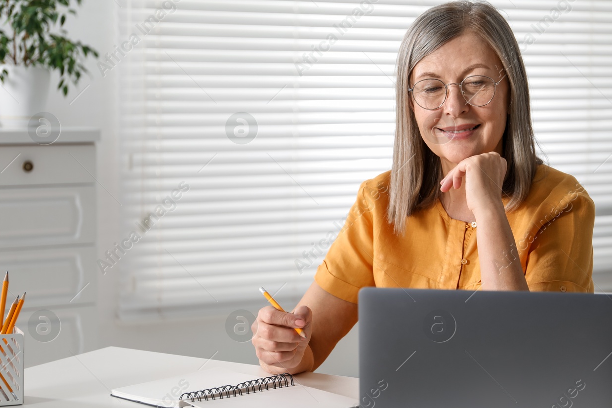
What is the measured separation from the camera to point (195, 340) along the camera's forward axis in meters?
3.59

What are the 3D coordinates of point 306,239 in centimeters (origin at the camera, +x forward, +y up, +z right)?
(370, -17, 0)

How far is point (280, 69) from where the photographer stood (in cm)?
358

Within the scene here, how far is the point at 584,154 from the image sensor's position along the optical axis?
4.26 metres

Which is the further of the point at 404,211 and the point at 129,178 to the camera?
the point at 129,178

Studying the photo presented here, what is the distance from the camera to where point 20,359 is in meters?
1.27

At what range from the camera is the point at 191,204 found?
11.4 feet

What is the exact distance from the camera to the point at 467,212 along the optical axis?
1678 millimetres

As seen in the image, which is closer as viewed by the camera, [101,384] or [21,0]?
[101,384]

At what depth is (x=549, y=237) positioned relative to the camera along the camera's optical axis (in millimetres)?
1519

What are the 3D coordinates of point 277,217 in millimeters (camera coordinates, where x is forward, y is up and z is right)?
(3635, -62, -133)

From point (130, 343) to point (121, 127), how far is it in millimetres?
965

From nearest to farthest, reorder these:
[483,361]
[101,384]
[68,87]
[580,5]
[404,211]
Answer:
[483,361]
[101,384]
[404,211]
[68,87]
[580,5]

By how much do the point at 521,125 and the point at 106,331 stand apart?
236cm

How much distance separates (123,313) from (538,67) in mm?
2530

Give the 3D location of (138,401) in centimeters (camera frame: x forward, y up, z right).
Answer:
(128, -33, -28)

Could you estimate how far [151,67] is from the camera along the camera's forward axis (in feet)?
11.2

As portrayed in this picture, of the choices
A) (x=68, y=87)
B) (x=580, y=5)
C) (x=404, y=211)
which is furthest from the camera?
(x=580, y=5)

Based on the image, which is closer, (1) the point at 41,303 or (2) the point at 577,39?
(1) the point at 41,303

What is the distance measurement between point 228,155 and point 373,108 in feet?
2.45

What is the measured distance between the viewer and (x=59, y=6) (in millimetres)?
3251

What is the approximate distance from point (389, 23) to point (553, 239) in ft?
7.97

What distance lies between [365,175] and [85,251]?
153 centimetres
